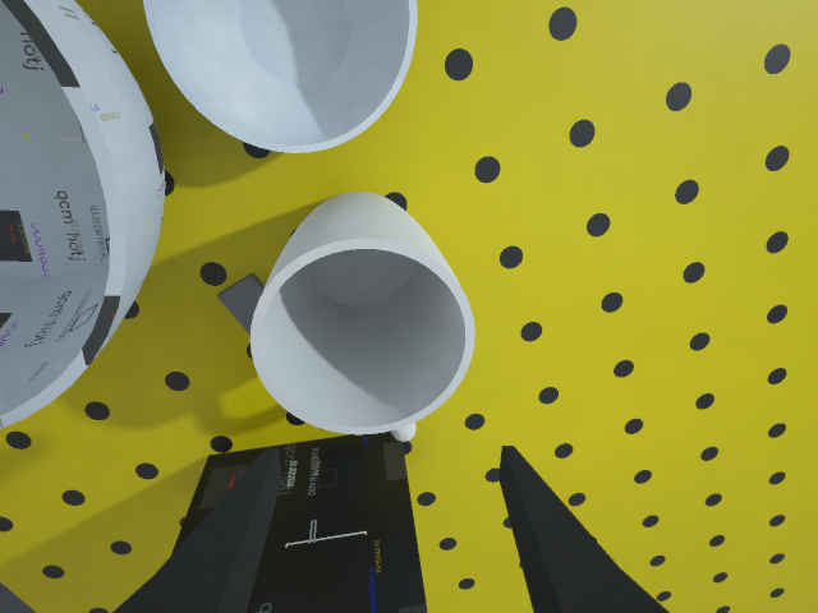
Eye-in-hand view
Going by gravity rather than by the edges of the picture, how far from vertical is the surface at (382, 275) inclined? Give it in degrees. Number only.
90
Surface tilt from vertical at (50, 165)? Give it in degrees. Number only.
90
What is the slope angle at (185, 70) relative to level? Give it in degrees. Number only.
82
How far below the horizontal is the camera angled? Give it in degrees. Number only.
64
